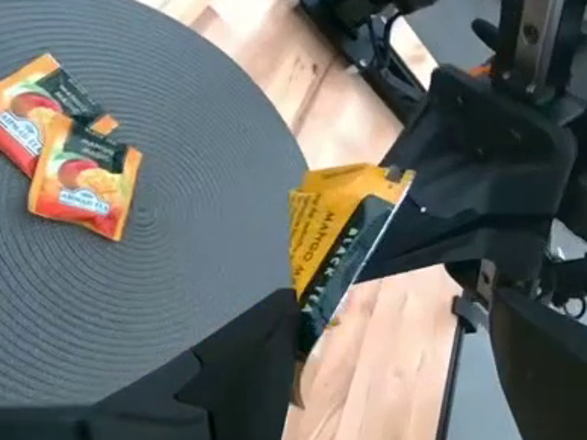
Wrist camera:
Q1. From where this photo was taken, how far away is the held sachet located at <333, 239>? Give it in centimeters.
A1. The depth is 12.7 centimeters.

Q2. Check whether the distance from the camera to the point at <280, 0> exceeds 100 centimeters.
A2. no

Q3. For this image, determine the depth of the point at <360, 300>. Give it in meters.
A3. I'd estimate 0.525 meters.

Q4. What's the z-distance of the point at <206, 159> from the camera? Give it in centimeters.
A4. The point at <206, 159> sits about 44.3 centimeters away.

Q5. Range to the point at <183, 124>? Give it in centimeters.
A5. I'd estimate 43.8 centimeters.

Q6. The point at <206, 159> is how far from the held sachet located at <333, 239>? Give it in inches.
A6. My estimate is 13.1 inches.

